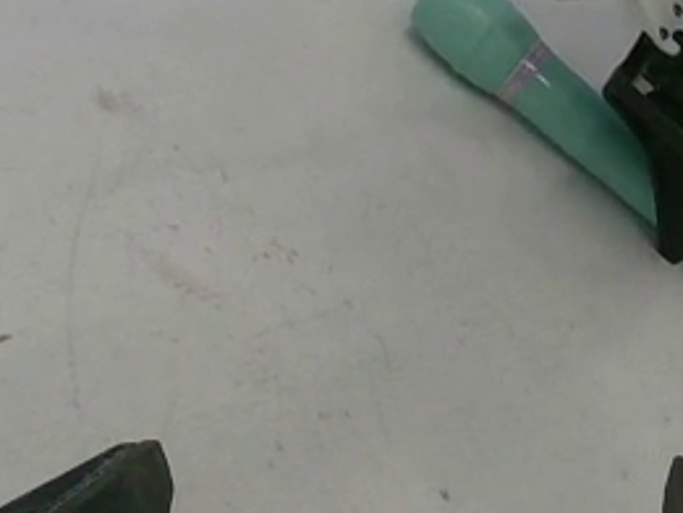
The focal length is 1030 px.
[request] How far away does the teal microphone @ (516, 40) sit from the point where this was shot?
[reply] Roughly 20.8 in.
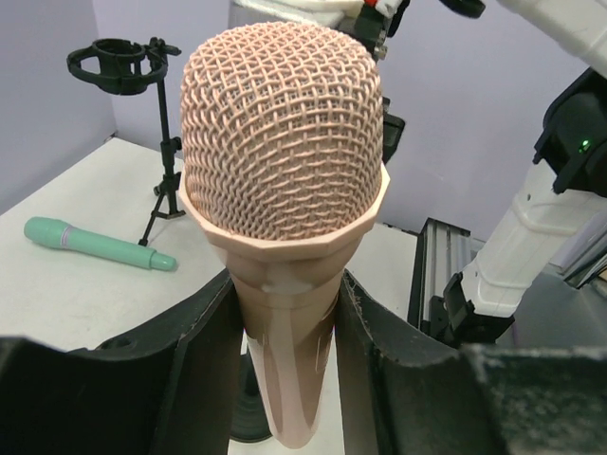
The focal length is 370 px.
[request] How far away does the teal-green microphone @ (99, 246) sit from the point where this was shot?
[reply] Roughly 22.8 in.
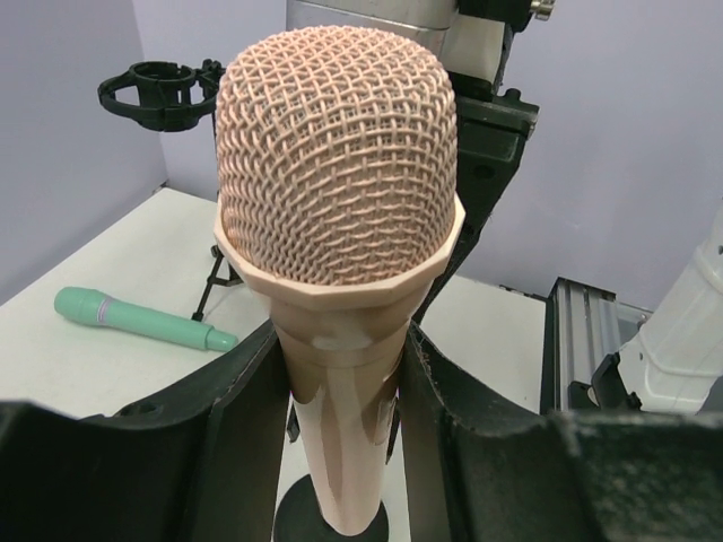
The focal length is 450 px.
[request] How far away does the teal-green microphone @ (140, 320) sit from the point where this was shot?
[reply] Roughly 21.7 in.
